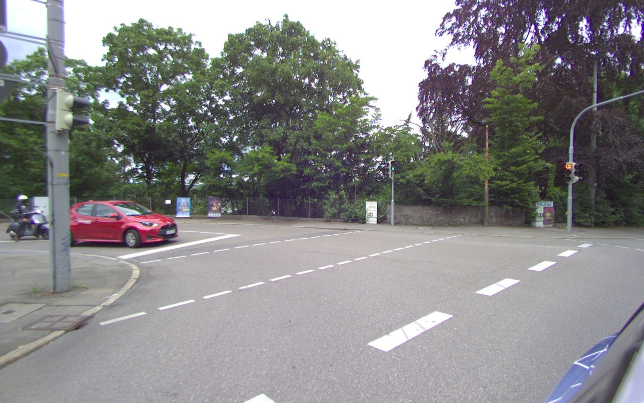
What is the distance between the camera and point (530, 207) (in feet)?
57.9

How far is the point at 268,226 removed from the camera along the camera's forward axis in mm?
17284

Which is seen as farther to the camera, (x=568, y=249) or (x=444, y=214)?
(x=444, y=214)

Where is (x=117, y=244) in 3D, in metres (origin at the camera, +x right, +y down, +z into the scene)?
(-6.85, 1.55, 11.41)

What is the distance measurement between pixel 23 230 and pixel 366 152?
15.4 meters

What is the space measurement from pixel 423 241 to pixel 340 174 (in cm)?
827

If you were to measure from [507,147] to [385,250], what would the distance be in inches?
531

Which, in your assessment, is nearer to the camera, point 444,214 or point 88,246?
point 88,246

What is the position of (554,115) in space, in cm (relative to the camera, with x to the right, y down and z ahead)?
(1488, -497, 2091)

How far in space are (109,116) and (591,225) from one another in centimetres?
3037

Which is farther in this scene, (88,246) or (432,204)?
(432,204)

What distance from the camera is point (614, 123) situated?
16799mm

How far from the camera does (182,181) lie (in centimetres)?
2512

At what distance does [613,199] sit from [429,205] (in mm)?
11568

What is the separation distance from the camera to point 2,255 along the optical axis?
906 centimetres

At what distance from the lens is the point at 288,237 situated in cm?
1267

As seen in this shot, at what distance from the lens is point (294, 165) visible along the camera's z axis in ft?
58.2

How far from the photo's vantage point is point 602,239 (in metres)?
13.3

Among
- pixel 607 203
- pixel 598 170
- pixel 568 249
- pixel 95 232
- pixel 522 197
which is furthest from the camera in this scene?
pixel 598 170

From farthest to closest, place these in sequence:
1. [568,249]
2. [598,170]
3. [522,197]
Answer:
[598,170] → [522,197] → [568,249]

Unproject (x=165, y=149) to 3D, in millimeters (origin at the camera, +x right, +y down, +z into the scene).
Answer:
(-10118, -3076, 22173)

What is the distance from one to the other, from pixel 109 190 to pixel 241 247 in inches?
596

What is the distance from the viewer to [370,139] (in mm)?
18100
